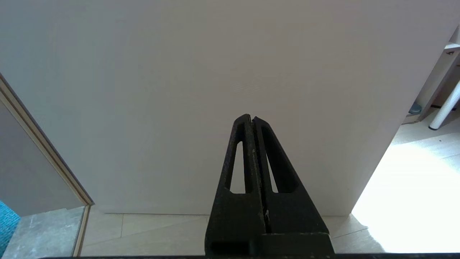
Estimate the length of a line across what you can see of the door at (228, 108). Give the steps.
Physical size ~ 90.5 cm
Endpoints: (28, 108), (409, 108)
Size in pixels = 409 - 28 = 381 px
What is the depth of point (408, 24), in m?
0.416
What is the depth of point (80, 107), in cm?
55.1
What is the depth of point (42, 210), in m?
0.858
